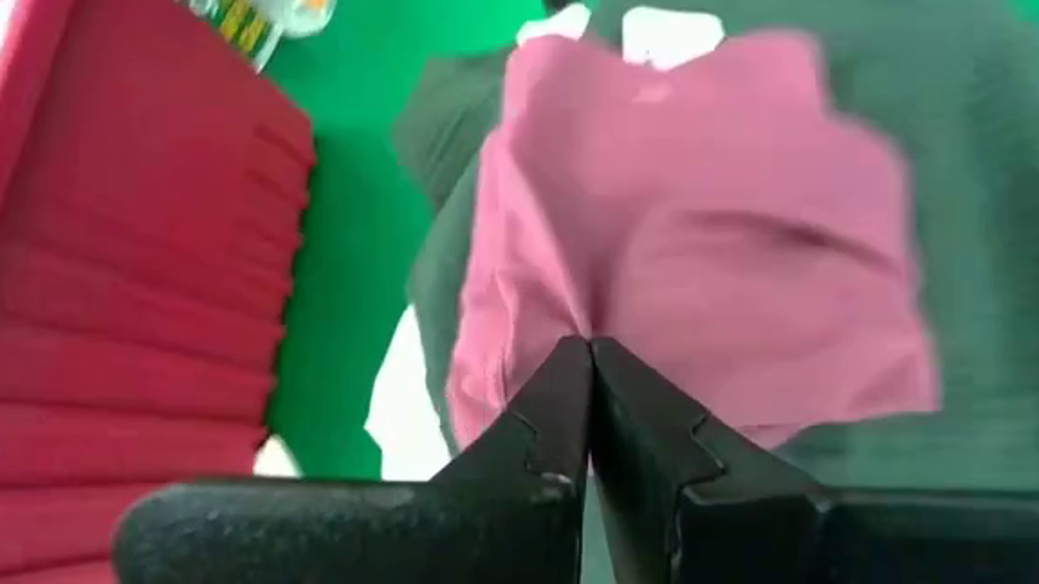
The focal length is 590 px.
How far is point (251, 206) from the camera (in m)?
0.36
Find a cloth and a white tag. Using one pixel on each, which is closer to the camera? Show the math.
Cloth: at (689, 233), depth ≈ 14.3 cm
White tag: at (670, 36), depth ≈ 22.5 cm
Comparison: 14.3 < 22.5
Closer to the camera: cloth
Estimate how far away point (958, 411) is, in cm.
14.3
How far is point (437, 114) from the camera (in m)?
0.24
